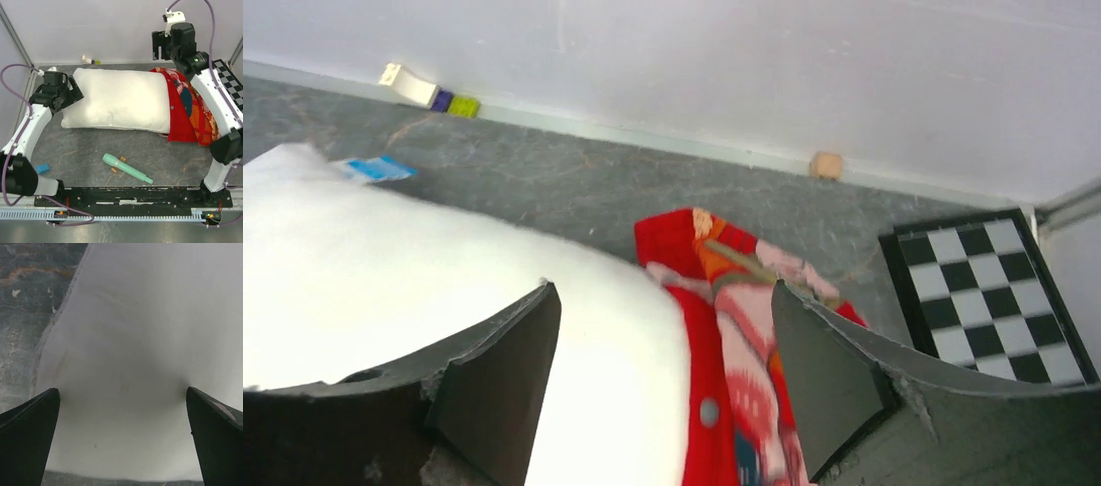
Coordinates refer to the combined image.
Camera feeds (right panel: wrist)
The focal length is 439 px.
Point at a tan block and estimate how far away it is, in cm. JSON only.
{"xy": [826, 164], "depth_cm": 54.6}
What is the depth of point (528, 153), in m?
0.551
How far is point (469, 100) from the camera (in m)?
0.579
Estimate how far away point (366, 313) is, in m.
0.323
